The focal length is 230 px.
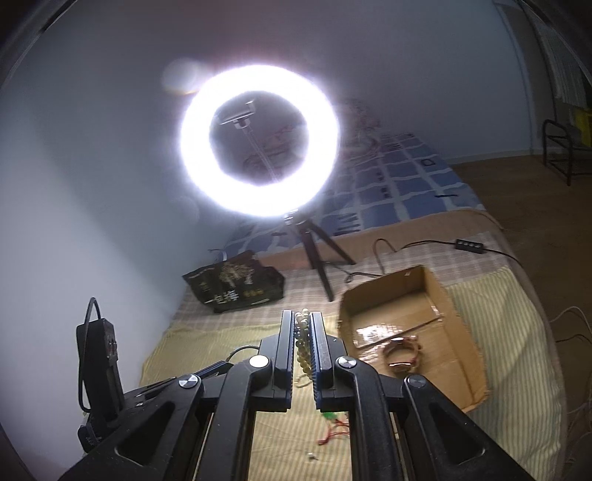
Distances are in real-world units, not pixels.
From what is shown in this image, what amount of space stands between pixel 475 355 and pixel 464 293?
0.153 m

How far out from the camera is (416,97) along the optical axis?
3.558ft

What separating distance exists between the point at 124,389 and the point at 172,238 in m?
0.558

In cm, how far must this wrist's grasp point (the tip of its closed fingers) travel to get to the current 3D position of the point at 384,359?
26.5

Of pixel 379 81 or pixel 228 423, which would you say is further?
pixel 379 81

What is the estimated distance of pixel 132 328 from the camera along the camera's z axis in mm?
536

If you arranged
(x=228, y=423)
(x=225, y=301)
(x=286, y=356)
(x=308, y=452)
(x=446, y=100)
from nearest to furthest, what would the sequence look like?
(x=228, y=423) → (x=286, y=356) → (x=308, y=452) → (x=225, y=301) → (x=446, y=100)

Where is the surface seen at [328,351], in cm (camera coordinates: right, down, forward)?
(1.2, 3.7, 8.4)

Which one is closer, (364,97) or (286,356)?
(286,356)

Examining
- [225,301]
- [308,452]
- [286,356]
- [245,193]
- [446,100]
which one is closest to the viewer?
[286,356]

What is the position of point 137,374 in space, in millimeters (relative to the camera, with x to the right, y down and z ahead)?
(-493, 361, 500)

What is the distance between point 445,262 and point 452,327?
6.87 inches

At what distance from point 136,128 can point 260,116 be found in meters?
0.810

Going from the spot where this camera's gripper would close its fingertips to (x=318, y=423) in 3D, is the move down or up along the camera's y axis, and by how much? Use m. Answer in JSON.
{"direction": "down", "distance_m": 0.222}

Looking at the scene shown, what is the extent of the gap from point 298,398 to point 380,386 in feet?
1.109

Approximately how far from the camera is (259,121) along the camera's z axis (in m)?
1.228

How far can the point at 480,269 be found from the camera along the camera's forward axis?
0.344m

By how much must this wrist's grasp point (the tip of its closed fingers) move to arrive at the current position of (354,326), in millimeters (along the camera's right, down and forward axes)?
(102, 90, 263)

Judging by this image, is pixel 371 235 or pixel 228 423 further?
pixel 371 235

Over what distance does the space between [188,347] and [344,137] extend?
3.498 feet

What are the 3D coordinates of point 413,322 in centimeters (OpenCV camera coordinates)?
(19.6, 11.2, 34.1)

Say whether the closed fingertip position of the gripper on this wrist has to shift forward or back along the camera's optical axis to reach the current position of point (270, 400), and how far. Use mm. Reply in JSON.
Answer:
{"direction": "back", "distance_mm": 66}

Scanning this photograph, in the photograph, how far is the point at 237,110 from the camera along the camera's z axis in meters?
0.292

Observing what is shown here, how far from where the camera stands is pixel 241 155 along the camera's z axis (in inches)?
46.80

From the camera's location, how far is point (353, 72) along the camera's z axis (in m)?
1.074

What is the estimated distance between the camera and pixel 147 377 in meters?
0.493

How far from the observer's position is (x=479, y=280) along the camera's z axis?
12.80 inches
